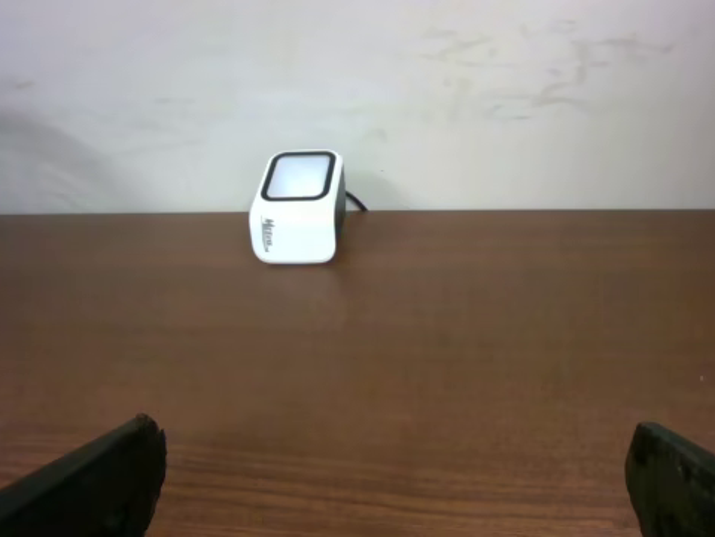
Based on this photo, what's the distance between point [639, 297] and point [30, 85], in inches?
29.3in

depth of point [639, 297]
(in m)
0.411m

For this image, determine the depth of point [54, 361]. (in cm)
41.4cm

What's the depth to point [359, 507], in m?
0.268m

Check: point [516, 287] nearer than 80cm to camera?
Yes

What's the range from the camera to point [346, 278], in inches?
19.2in

